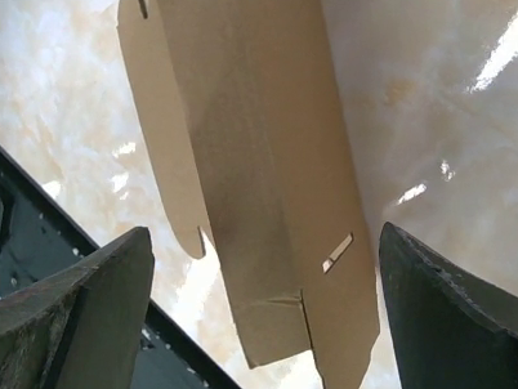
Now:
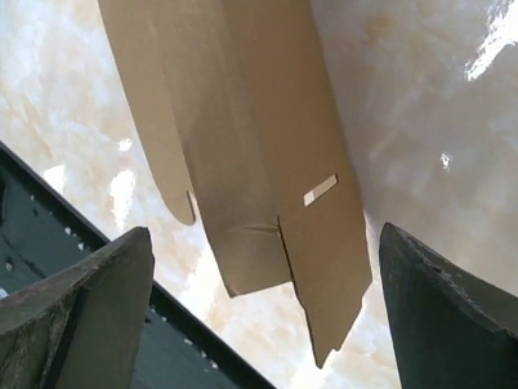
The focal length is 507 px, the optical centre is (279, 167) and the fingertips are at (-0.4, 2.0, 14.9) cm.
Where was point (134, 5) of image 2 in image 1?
[155, 42]
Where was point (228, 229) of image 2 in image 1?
[252, 303]
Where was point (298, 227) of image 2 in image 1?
[317, 294]
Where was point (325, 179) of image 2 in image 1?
[342, 240]
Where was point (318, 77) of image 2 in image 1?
[338, 136]
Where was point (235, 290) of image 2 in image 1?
[255, 361]
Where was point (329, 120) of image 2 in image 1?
[346, 178]
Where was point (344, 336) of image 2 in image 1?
out of view
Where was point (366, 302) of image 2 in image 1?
[374, 351]
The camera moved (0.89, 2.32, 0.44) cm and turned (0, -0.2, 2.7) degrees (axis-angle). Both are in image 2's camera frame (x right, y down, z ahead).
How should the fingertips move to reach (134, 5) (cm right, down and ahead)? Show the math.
In image 1: (155, 42)
Lens distortion: small
Corrected for the turn = (155, 42) rotated by (0, 0.2, -2.7) degrees = (151, 48)
Parallax in y = 48 - 5 = 43 px
Pixels from centre = 48 - 167 = -119 px
Depth = (focal length * move down - pixels from centre * move ahead) / parallax = (507 * 2.32 - (-119) * 0.44) / 43 = (1176.24 - (-52.36)) / 43 = 1228.6 / 43 = 28.6 cm
Right of the camera = (x - centre x) * depth / focal length = (134 - 279) * 28.6 / 507 = -8.2 cm
Down from the camera = (y - centre y) * depth / focal length = (5 - 167) * 28.6 / 507 = -9.1 cm
Offset = (right, down, depth) - fingertips = (-8.2, -9.1, 28.6) - (-0.4, 2.0, 14.9) = (-7.8, -11.1, 13.7) cm
Between the fingers? no
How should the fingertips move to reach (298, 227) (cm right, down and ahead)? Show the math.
In image 1: (317, 294)
Lens distortion: small
Corrected for the turn = (317, 294) rotated by (0, 0.2, -2.7) degrees = (325, 292)
Parallax in y = 292 - 227 = 65 px
Pixels from centre = 292 - 167 = 125 px
Depth = (focal length * move down - pixels from centre * move ahead) / parallax = (507 * 2.32 - 125 * 0.44) / 65 = (1176.24 - 55) / 65 = 1121.24 / 65 = 17.2 cm
Right of the camera = (x - centre x) * depth / focal length = (298 - 279) * 17.2 / 507 = 0.6 cm
Down from the camera = (y - centre y) * depth / focal length = (227 - 167) * 17.2 / 507 = 2.0 cm
Offset = (right, down, depth) - fingertips = (0.6, 2.0, 17.2) - (-0.4, 2.0, 14.9) = (1.0, 0.0, 2.3) cm
Between the fingers? maybe
